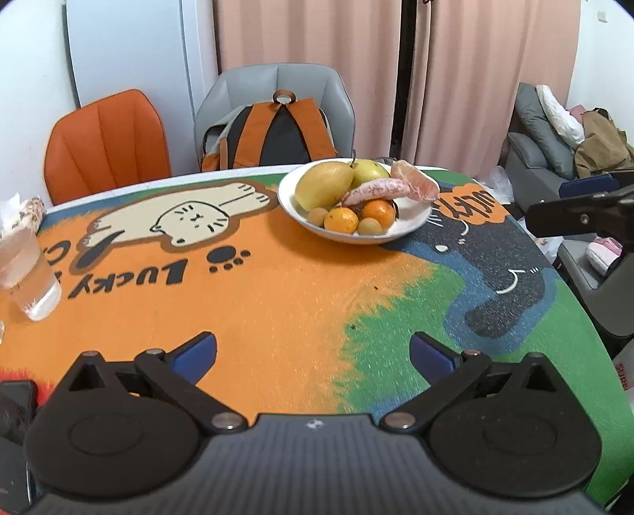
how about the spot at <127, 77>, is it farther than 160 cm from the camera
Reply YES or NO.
NO
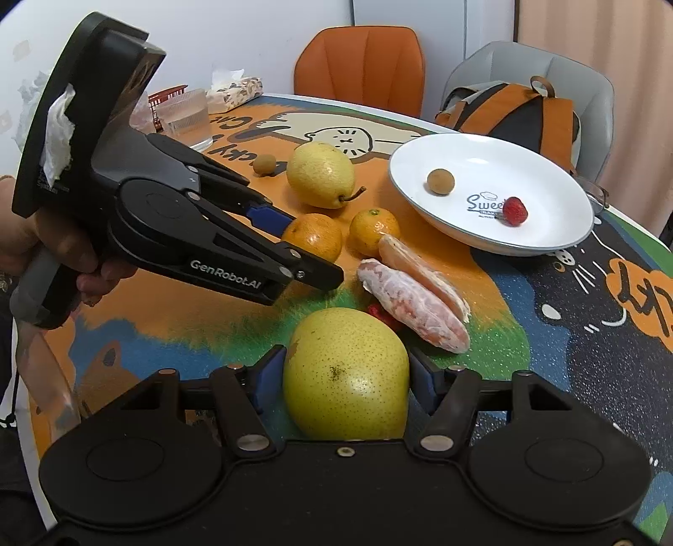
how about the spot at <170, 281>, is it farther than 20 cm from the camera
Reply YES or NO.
YES
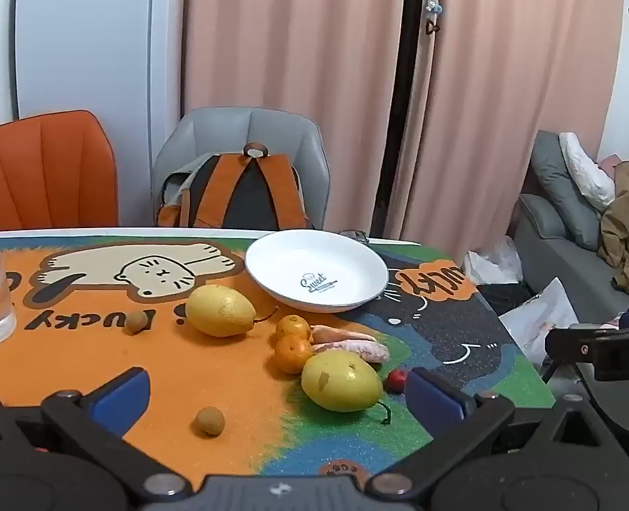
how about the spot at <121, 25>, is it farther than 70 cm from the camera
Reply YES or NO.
YES
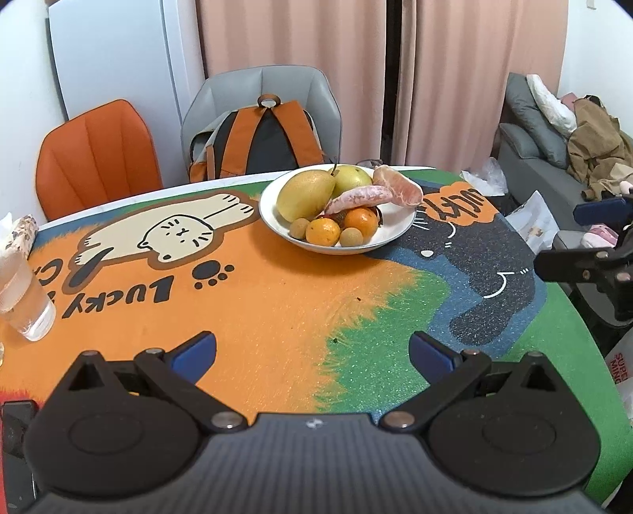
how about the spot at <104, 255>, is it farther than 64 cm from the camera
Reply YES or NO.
NO
